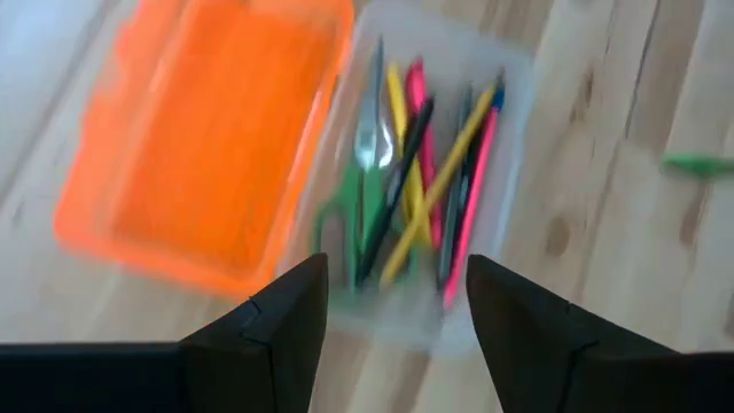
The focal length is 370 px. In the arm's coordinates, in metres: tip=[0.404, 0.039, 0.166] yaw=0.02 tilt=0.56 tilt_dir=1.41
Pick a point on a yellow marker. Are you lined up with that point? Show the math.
Yellow marker: at (434, 193)
Where the gripper would land: (361, 281)
Offset right in the picture ≈ 0.052 m
Offset up in the picture ≈ 0.062 m
Picture right, in the arm's axes = (cos(yaw), sin(yaw)) = (cos(0.02), sin(0.02)) = (1.000, 0.020)
Picture up, in the arm's axes = (-sin(yaw), cos(yaw)) = (-0.020, 1.000)
Move = offset right × picture right + offset up × picture up = 0.052 × (1.000, 0.020) + 0.062 × (-0.020, 1.000) = (0.051, 0.063) m
Goal = tip + move = (0.404, 0.039) + (0.051, 0.063) = (0.455, 0.102) m
Length of the move = √(0.051² + 0.063²) = 0.081 m
Lined up (within 0.02 m)? 0.081 ≥ 0.02, so no
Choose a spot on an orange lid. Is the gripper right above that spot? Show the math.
Orange lid: at (208, 110)
Where the gripper would land: (361, 281)
Offset right in the picture ≈ -0.111 m
Offset up in the picture ≈ 0.119 m
Picture right, in the arm's axes = (cos(yaw), sin(yaw)) = (cos(0.02), sin(0.02)) = (1.000, 0.020)
Picture up, in the arm's axes = (-sin(yaw), cos(yaw)) = (-0.020, 1.000)
Move = offset right × picture right + offset up × picture up = -0.111 × (1.000, 0.020) + 0.119 × (-0.020, 1.000) = (-0.113, 0.117) m
Goal = tip + move = (0.404, 0.039) + (-0.113, 0.117) = (0.291, 0.156) m
Length of the move = √((-0.113)² + 0.117²) = 0.163 m
Lined up (within 0.02 m)? 0.163 ≥ 0.02, so no
